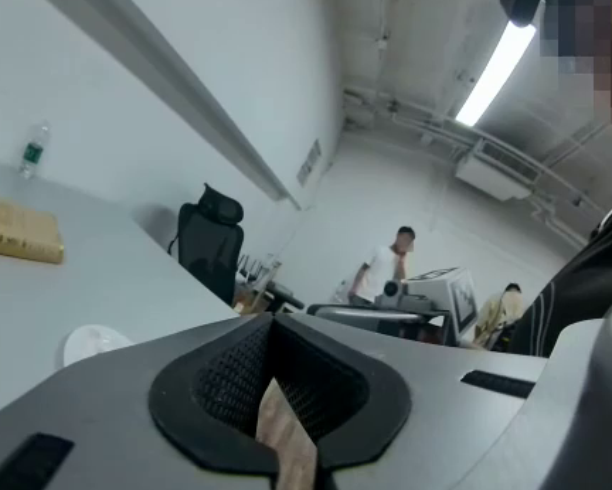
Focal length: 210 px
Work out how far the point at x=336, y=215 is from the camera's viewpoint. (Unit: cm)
It's roughly 303.2 cm from the lens.

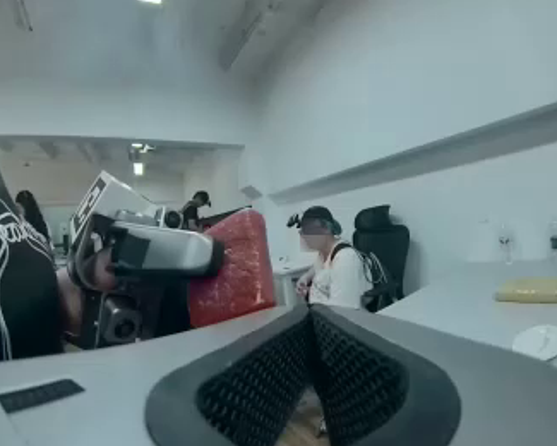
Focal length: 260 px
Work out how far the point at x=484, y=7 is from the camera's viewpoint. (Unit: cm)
It's roughly 78.0 cm from the lens.

